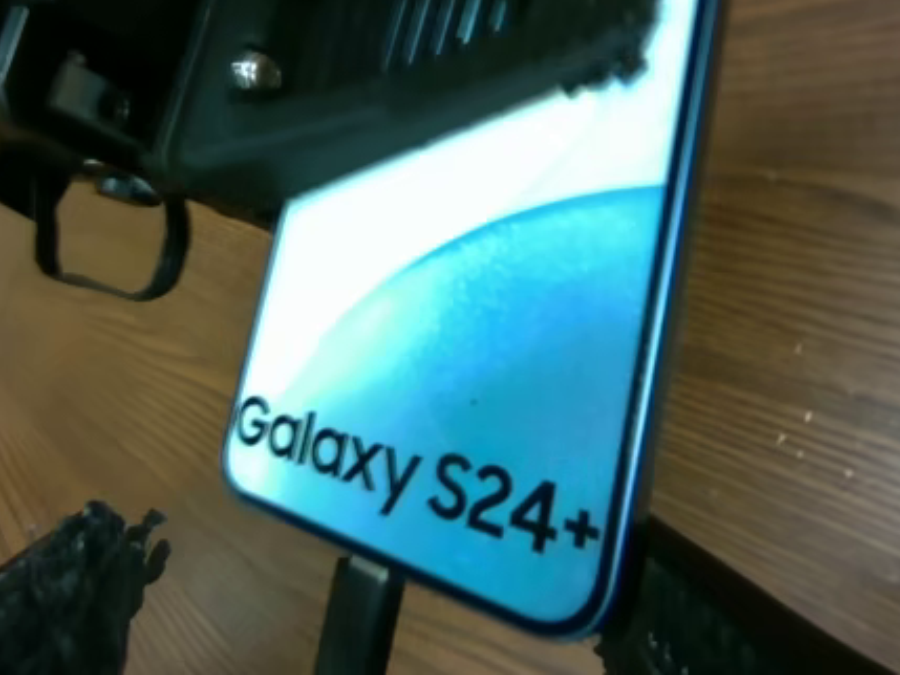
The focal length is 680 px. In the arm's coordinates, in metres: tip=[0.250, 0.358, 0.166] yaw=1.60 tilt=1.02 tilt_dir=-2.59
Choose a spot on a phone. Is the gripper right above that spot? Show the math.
Phone: at (450, 411)
Going straight down, the gripper lands at: (396, 545)
Error right in the picture: about 0.011 m
Error up in the picture: about 0.018 m
Picture right, in the arm's axes = (cos(yaw), sin(yaw)) = (cos(1.60), sin(1.60)) = (-0.029, 1.000)
Picture up, in the arm's axes = (-sin(yaw), cos(yaw)) = (-1.000, -0.029)
Move = error right * picture right + error up * picture up = 0.011 * (-0.029, 1.000) + 0.018 * (-1.000, -0.029) = (-0.018, 0.010) m
Goal = tip + move = (0.250, 0.358) + (-0.018, 0.010) = (0.232, 0.368) m
Distance to move = sqrt((-0.018)^2 + 0.010^2) = 0.021 m
Lined up (within 0.02 m)? 0.021 >= 0.02, so no
